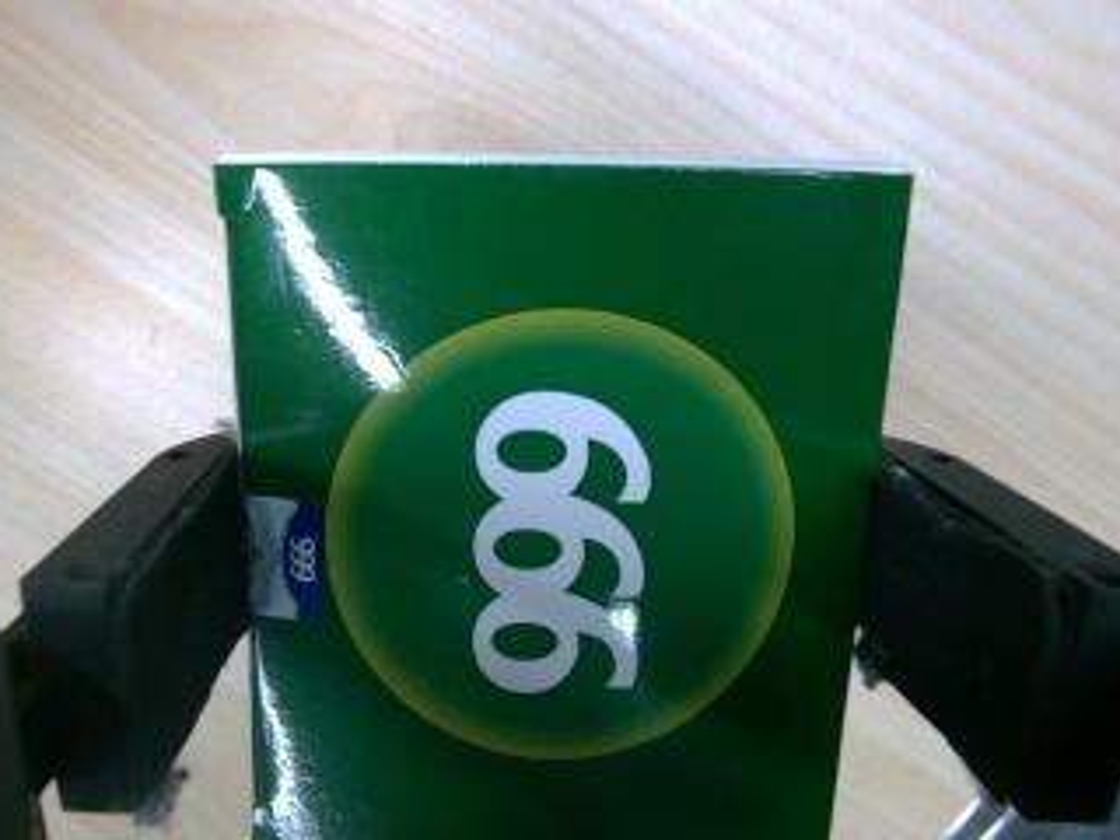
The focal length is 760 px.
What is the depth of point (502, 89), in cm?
17.8
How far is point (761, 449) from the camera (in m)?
0.085
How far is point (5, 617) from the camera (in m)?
0.205
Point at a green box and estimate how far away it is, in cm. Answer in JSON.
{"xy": [561, 344], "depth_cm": 8.3}
